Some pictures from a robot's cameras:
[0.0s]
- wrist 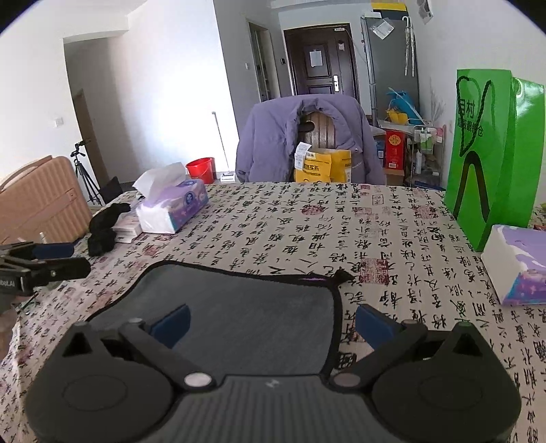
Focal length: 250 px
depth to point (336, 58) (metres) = 3.495
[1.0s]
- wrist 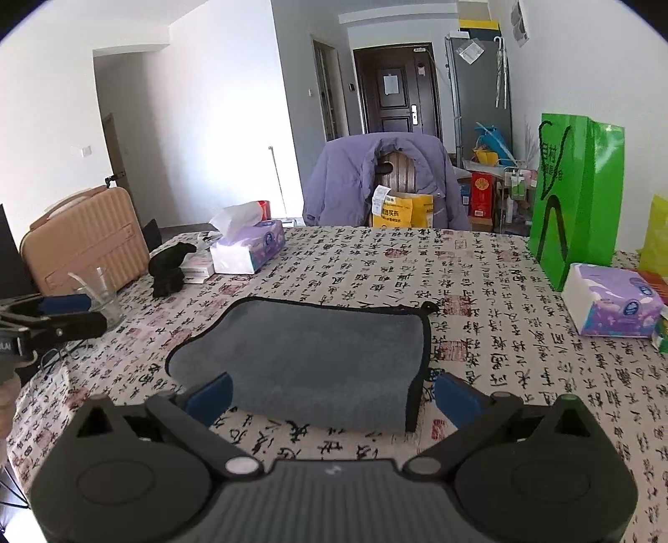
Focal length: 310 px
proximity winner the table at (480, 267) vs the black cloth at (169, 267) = table
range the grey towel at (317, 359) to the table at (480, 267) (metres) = 0.330
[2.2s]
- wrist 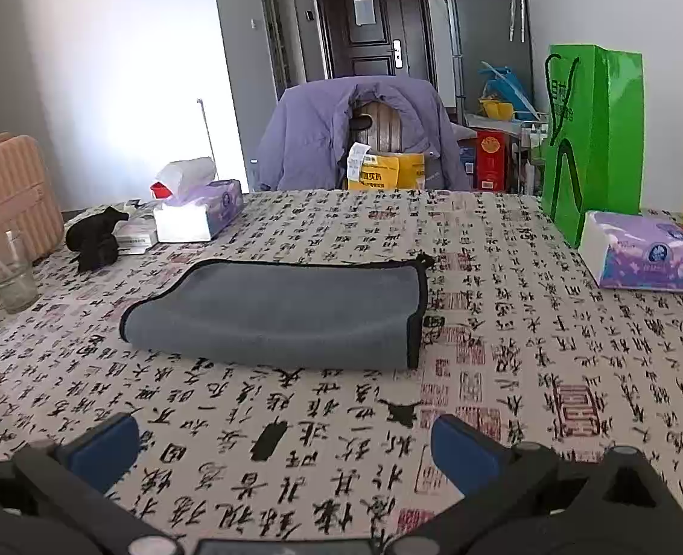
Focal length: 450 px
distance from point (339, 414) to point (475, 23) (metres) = 3.153
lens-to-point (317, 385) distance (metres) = 0.370
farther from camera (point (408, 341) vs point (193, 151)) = point (193, 151)
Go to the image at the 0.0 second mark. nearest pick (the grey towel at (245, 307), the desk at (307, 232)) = grey towel
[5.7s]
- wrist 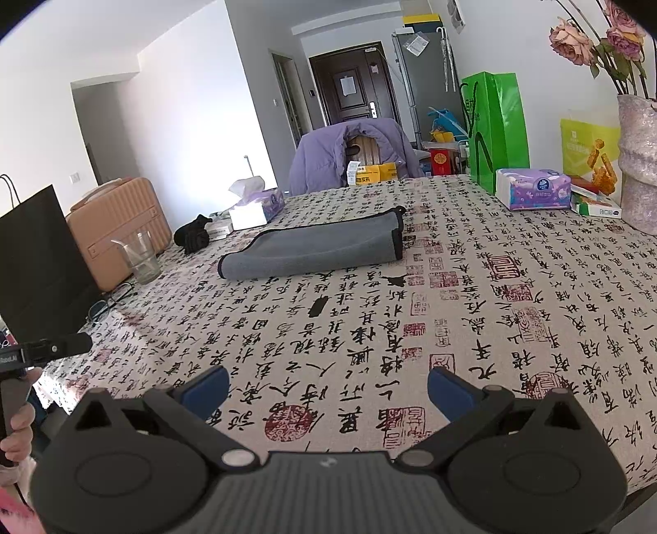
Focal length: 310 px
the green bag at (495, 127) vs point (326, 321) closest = point (326, 321)
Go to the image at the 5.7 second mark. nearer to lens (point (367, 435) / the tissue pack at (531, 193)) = point (367, 435)
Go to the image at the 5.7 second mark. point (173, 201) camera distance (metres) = 3.431
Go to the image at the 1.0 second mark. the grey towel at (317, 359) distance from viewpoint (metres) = 0.354
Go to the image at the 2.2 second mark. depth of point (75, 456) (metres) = 0.082
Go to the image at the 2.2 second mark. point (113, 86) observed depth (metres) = 2.949
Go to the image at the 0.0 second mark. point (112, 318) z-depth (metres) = 0.268
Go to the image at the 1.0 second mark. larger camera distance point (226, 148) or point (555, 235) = point (226, 148)
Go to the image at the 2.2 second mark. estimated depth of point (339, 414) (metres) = 0.338
